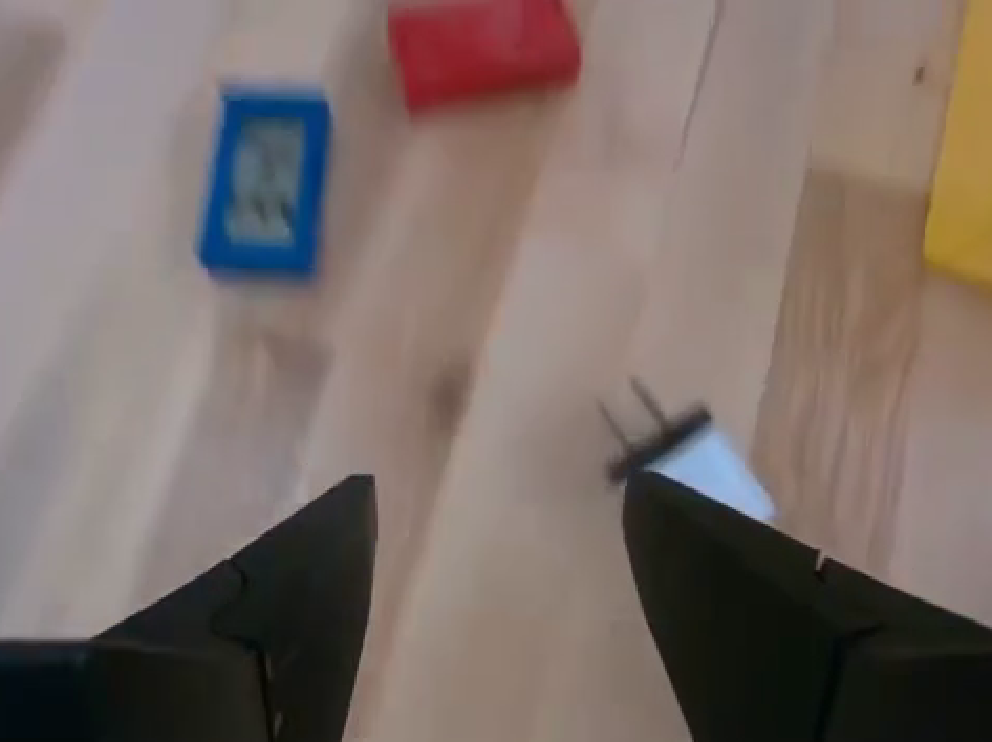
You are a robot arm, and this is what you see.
Q: Along the tool's pointing axis, how far past the tip is the red block located at [477, 49]? I need it in cm.
A: Roughly 15.9 cm.
Q: Which direction along the image's vertical axis must the gripper shift to point at the red block located at [477, 49]?
A: Up.
